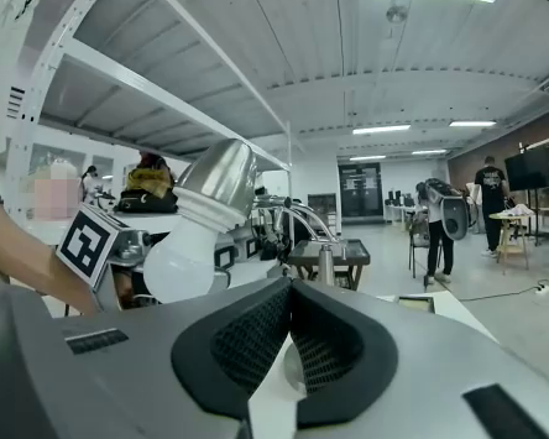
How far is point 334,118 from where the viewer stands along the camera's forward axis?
346.3cm

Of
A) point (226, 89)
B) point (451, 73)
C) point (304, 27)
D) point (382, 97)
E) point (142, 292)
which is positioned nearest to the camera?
point (142, 292)

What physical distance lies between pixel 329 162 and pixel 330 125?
97.8 cm

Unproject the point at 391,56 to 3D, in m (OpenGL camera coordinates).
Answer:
(1.472, 2.017, -1.514)

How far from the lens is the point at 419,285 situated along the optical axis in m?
1.822

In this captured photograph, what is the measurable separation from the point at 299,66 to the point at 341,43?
2.098 feet

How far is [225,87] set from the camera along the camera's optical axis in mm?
1019

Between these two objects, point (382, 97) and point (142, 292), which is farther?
point (382, 97)

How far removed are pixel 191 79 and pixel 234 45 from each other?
1.273 meters

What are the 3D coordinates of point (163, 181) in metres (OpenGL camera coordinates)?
(-0.578, 0.180, -0.890)

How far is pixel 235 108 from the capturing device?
131.0cm

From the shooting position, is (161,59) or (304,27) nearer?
(161,59)

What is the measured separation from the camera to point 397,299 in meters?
0.459

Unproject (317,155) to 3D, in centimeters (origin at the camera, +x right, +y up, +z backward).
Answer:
(110.3, 165.4, -453.2)

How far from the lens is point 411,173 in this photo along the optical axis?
417.7 centimetres

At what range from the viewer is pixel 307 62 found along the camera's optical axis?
1.838m

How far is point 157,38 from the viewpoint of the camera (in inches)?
21.69

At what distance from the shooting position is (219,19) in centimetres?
115.9

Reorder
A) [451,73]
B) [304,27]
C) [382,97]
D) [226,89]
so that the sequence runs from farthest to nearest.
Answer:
[382,97]
[451,73]
[304,27]
[226,89]

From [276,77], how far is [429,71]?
7.591 feet

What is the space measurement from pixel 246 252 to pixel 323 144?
399.9 centimetres

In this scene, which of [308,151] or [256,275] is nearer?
[256,275]

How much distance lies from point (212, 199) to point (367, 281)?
259.2cm
